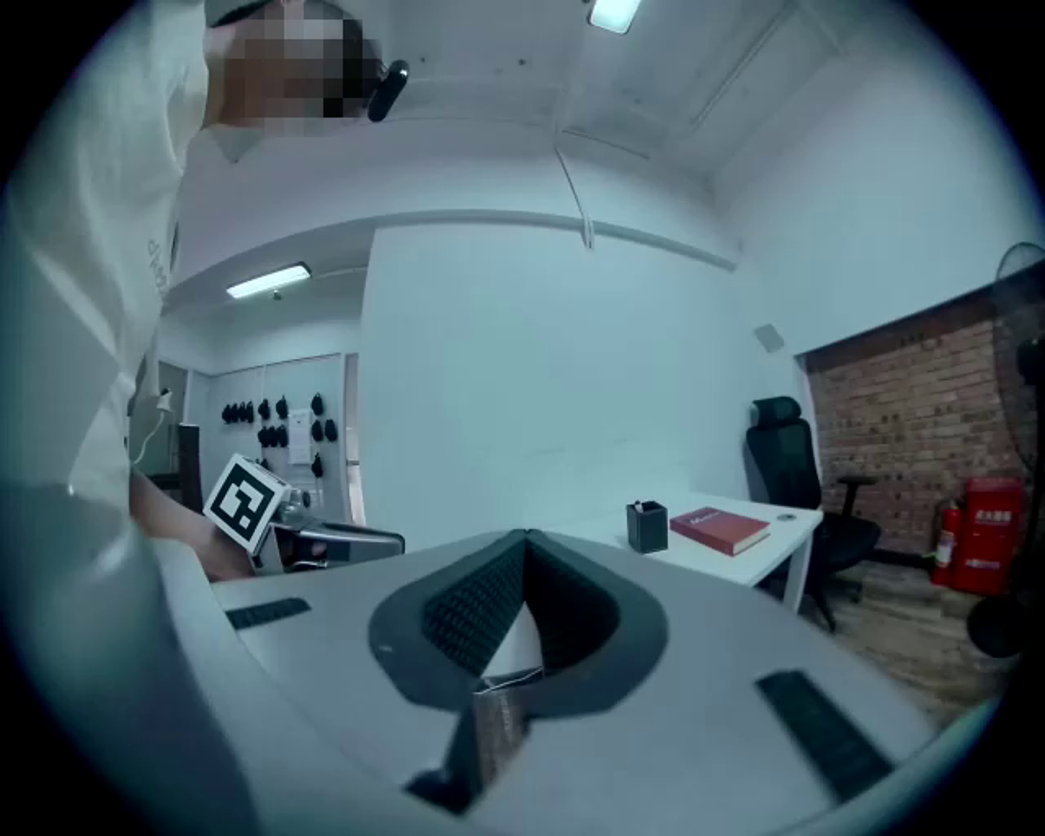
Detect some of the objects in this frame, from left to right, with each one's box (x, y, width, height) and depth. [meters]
1. black pen holder: [627, 501, 41, 53]; 0.560 m
2. red book: [669, 508, 100, 49]; 0.464 m

